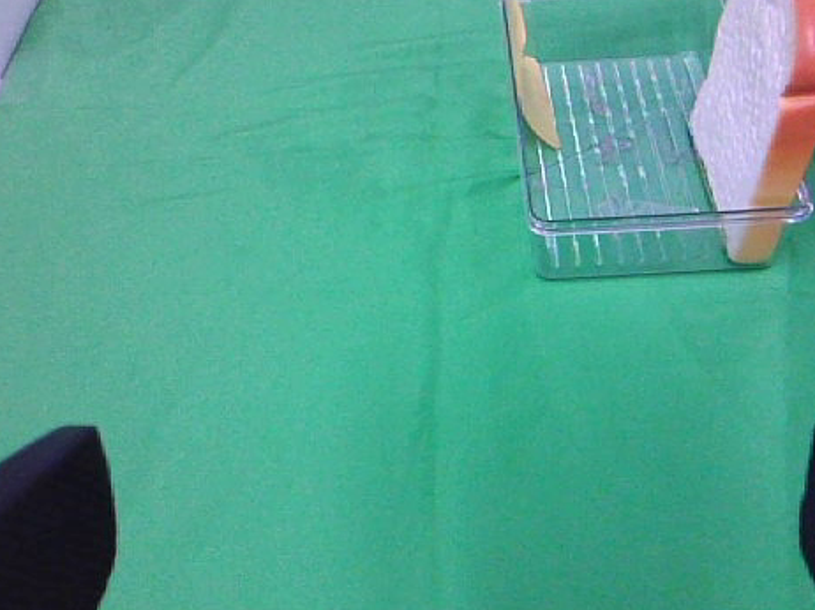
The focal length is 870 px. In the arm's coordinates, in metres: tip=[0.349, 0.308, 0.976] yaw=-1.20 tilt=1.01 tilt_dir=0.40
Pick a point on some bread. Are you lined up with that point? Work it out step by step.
Bread: pixel (775, 66)
Where the gripper would land, going straight down: below the image
Offset right in the image: about 0.133 m
Offset up in the image: about 0.242 m
Image right, in the arm's axes = (cos(yaw), sin(yaw)) = (cos(-1.20), sin(-1.20)) = (0.362, -0.932)
Image up, in the arm's axes = (-sin(yaw), cos(yaw)) = (0.932, 0.362)
Move = offset right * image right + offset up * image up = 0.133 * (0.362, -0.932) + 0.242 * (0.932, 0.362) = (0.274, -0.036) m
Target = tip + move = (0.349, 0.308) + (0.274, -0.036) = (0.623, 0.272) m
Length of the move = sqrt(0.274^2 + (-0.036)^2) = 0.276 m
Lined up (within 0.02 m)? 0.276 >= 0.02, so no
